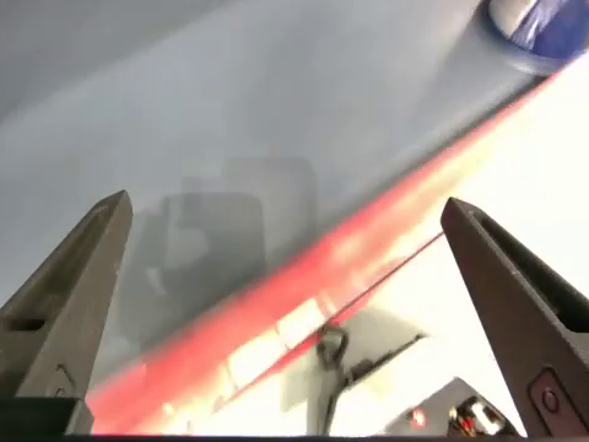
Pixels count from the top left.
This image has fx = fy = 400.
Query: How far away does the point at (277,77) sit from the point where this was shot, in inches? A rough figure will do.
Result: The distance from the camera to the point at (277,77) is 9 inches.
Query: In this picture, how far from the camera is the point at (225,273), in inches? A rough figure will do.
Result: Looking through the camera, the point at (225,273) is about 7 inches away.
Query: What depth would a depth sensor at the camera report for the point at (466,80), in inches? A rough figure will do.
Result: Looking through the camera, the point at (466,80) is about 9 inches away.
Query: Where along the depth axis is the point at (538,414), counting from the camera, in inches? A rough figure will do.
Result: The point at (538,414) is at a depth of 3 inches.
